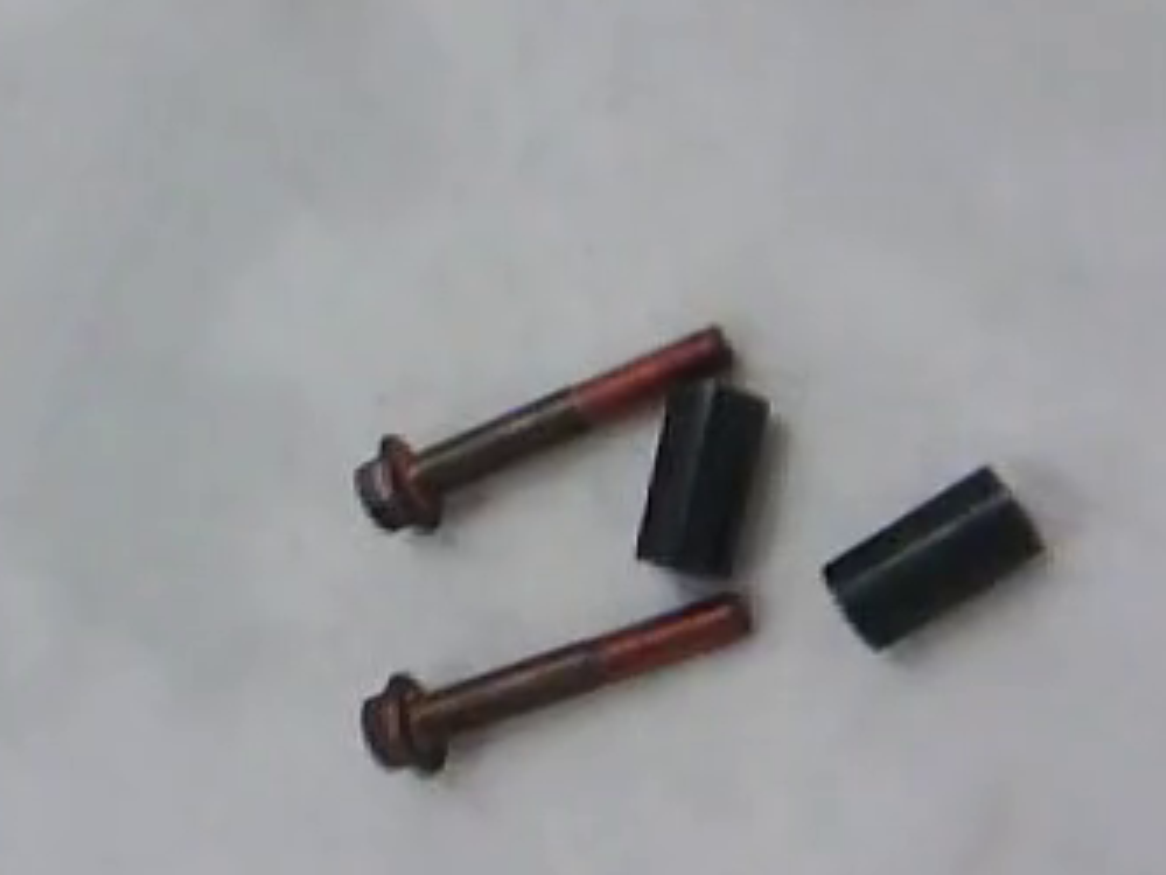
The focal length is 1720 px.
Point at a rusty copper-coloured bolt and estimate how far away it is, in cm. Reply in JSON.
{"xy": [404, 484], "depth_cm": 31.8}
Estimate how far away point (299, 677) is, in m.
0.34
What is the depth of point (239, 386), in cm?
34.9
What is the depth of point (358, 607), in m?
0.34
